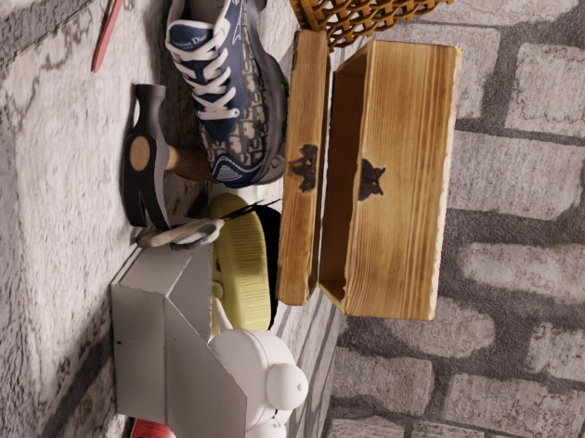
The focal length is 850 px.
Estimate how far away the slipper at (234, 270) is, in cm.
108.5
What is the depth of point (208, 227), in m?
0.857
